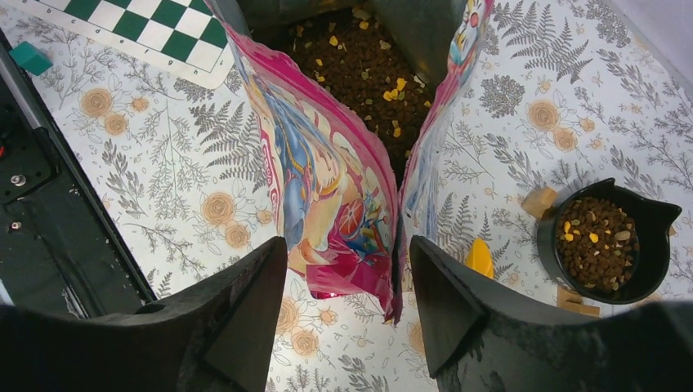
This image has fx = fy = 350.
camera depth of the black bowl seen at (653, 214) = 14.8 inches
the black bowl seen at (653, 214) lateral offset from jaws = 12.9 inches to the right
